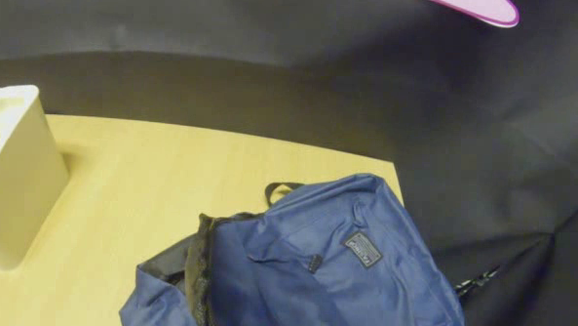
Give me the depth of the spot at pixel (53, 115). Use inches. Somewhere near 23.0 in.
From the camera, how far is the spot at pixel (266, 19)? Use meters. 0.413 m or so.
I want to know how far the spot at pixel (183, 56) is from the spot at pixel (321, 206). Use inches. Just about 13.0 in.
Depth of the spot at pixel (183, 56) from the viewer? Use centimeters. It's about 46.8 cm away.
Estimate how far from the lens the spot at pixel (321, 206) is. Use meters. Looks like 0.400 m.
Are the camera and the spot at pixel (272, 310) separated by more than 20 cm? yes
